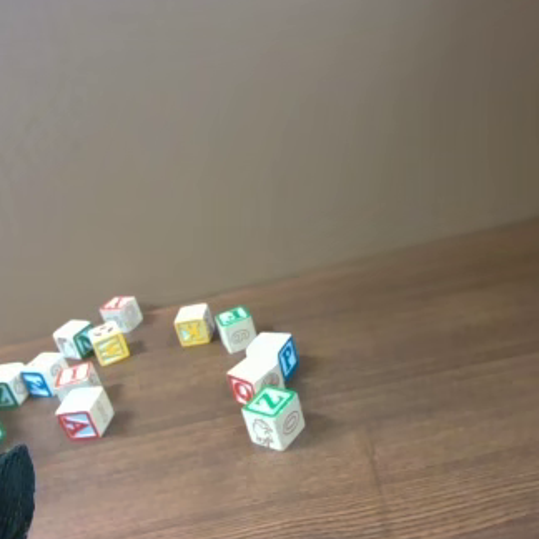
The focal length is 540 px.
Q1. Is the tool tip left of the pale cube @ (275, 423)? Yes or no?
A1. No

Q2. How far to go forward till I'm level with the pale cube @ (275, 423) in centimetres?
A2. 22.6 cm in the pointing direction.

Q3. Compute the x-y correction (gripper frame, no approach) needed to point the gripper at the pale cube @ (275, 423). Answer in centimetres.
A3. It's 1.4 cm to the left and 17.1 cm down.

